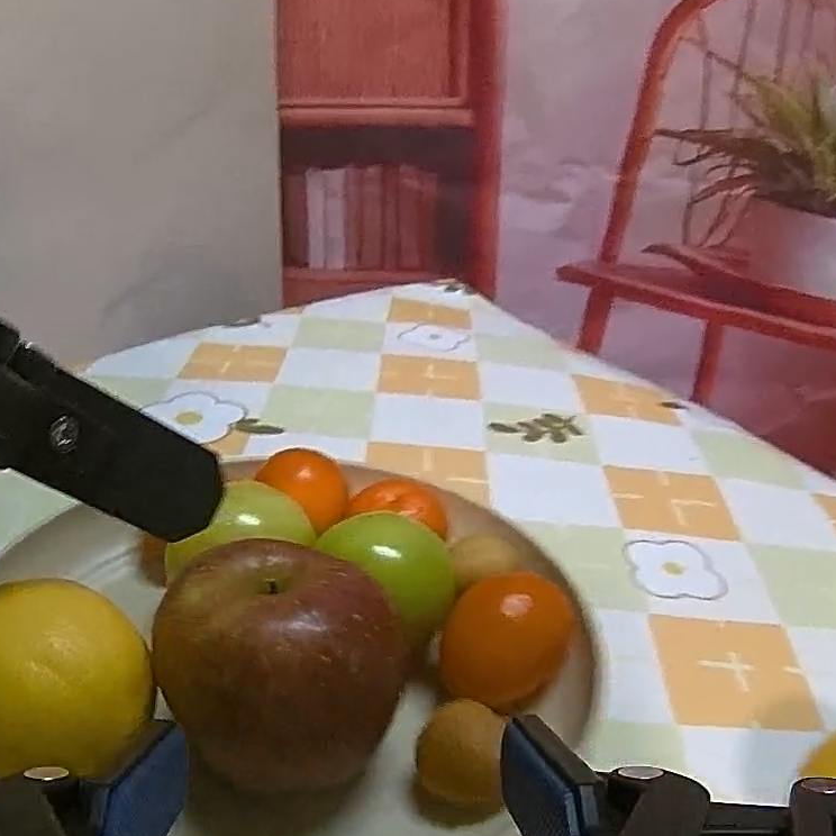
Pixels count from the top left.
(1) Hey, can you tell me if the bright red apple is narrower than 4 cm? True or false?
Solution: False.
(2) So if the bright red apple at pixel <280, 646> were to go to where the lemon at pixel <43, 666> is, what's that move in the camera's left/right, up/down and forward/back? Round it.
Solution: 6 cm to the left; 1 cm down; 0 cm forward.
